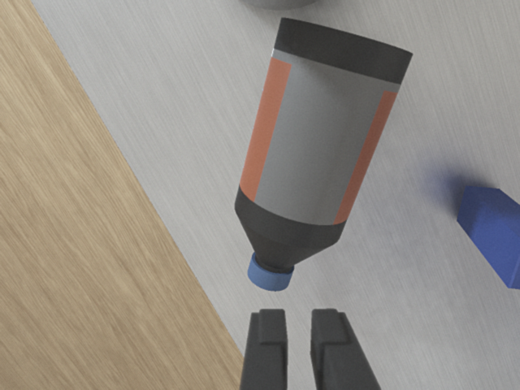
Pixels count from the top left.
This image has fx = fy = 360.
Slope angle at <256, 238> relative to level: 45 degrees
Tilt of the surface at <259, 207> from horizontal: 29 degrees
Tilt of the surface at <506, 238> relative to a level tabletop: 90 degrees
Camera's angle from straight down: 23 degrees
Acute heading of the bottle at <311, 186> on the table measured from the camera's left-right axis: 75 degrees
